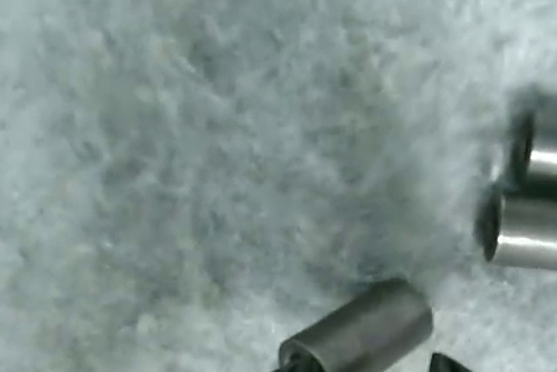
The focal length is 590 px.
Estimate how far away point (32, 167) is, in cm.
14.6
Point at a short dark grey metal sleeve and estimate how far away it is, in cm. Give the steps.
Location: (384, 324)
Opposite edges: (337, 310), (383, 371)
Size in pixels = √((383 - 337)² + (371 - 310)²) = 76 px
True size ≈ 1.6 cm
Distance from the camera = focal length × true size / size in pixels = 590 × 1.6 / 76 = 12.4 cm
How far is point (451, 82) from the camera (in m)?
0.15
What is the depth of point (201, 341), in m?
0.15
